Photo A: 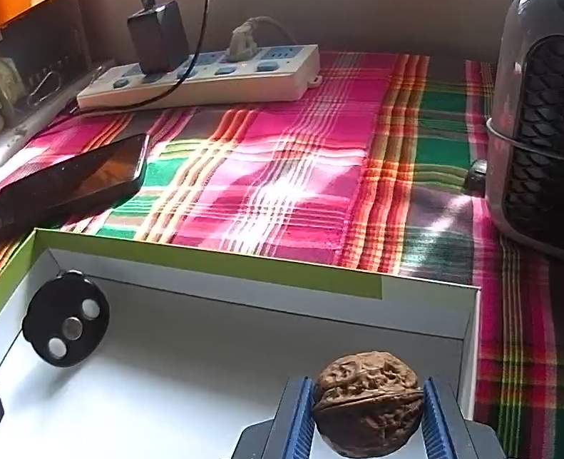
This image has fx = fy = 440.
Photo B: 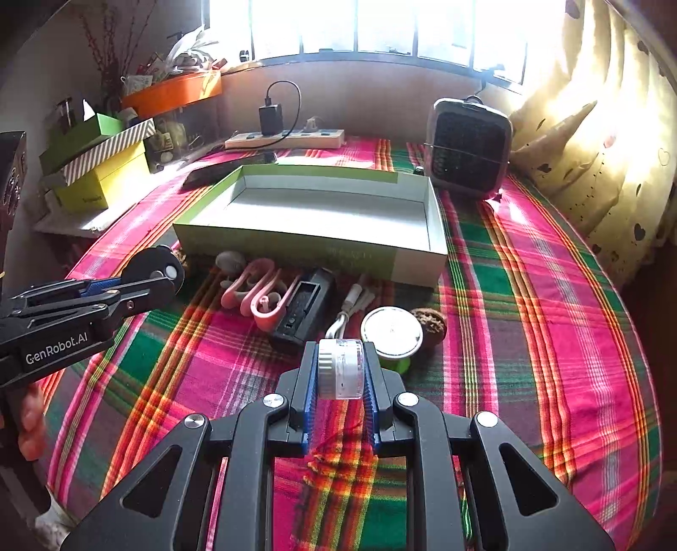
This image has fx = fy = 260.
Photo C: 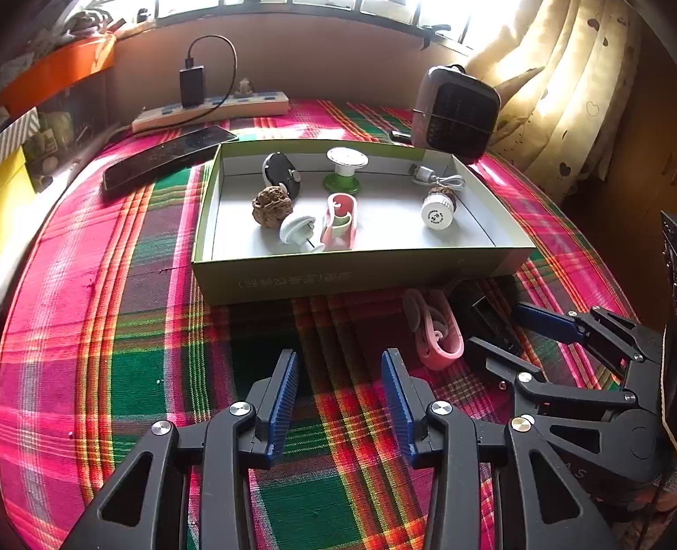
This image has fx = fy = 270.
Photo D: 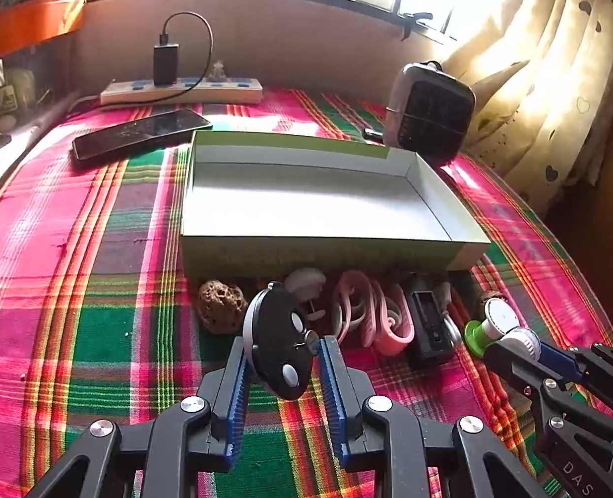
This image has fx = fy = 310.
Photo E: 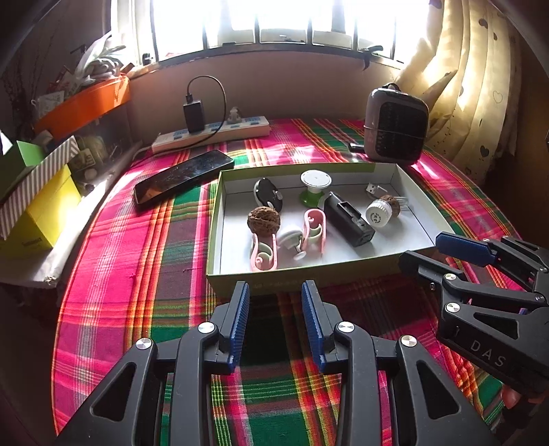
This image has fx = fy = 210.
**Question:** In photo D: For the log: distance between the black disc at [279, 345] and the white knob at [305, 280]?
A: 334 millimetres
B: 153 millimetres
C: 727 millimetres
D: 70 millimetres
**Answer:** D

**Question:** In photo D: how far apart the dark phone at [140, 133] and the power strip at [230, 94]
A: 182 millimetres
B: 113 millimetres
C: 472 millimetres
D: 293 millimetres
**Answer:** A

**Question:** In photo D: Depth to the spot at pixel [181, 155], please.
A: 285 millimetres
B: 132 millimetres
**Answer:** A

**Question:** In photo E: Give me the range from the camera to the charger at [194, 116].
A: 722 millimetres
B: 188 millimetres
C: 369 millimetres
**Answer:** C

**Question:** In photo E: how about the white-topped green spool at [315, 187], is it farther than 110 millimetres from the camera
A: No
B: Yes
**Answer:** B

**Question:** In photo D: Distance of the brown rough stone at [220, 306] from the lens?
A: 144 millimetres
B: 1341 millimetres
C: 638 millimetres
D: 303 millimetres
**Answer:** A

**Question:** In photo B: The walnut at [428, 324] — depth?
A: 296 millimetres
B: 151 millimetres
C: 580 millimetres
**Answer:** B

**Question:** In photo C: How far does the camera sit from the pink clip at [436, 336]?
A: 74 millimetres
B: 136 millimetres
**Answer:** B

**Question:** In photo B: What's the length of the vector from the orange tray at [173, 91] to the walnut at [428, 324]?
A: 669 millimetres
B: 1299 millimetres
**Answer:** A

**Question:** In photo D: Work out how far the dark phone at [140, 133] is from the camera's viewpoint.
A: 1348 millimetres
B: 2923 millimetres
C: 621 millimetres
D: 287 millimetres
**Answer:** D

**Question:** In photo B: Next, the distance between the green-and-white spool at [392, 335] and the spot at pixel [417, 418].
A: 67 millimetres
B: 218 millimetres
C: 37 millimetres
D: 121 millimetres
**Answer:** A

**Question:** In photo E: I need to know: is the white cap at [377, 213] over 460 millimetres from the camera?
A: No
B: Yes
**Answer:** A

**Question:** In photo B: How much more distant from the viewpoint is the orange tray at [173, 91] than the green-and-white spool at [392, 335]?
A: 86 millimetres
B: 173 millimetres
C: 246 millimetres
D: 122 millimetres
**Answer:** C

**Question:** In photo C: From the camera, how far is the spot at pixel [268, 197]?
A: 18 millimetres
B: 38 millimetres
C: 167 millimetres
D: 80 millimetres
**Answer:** C

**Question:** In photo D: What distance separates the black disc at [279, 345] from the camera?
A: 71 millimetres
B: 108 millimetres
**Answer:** B

